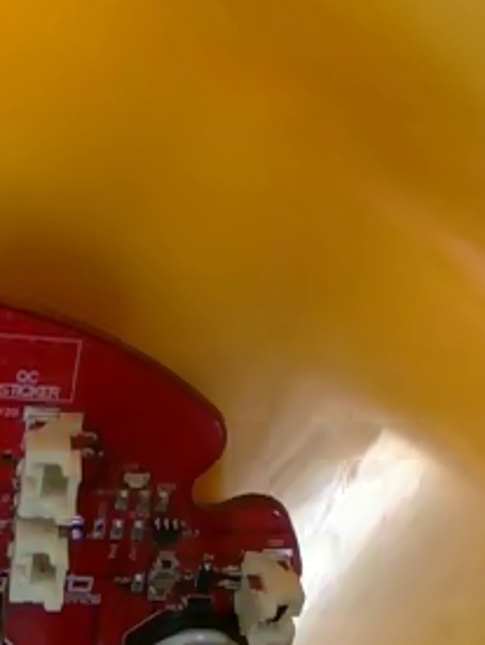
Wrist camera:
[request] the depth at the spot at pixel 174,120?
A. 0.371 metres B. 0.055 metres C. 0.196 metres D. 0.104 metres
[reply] D
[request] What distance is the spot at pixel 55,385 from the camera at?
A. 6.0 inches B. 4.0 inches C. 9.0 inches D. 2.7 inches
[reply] B
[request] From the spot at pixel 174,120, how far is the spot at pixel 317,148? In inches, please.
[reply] 0.7 inches
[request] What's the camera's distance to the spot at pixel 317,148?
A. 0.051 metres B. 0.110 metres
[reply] B
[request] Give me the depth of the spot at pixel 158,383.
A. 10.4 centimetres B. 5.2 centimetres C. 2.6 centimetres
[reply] A
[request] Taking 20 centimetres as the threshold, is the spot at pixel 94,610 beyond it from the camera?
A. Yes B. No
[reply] B
